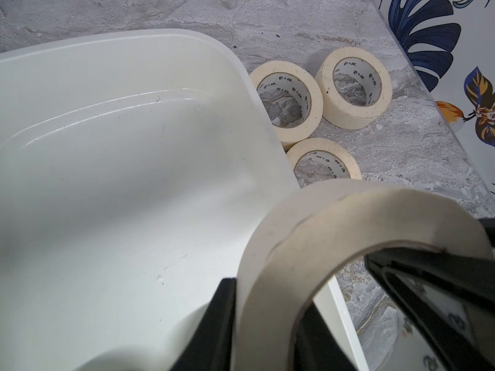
Q: Identify whether the tape roll at (350,65) is left or right of the gripper in the image.
A) left
B) right
A: B
Q: In the wrist camera image, does the gripper need to move up or down to point straight at the tape roll at (350,65)?
A) up
B) down
A: A
Q: Give the lateral move that would center the gripper on the shallow off-white plastic storage box at (131,173).
A) right: 16.5 cm
B) left: 16.5 cm
A: B
Q: Looking down the gripper's axis, how far ahead of the tips is the tape roll at (350,65)?
A) 20.6 cm
B) 46.5 cm
C) 31.0 cm
A: C
Q: What's the approach-axis offset to the shallow off-white plastic storage box at (131,173) from the fingertips?
A) 8.1 cm
B) 36.9 cm
C) 17.3 cm
D) 3.8 cm
A: C
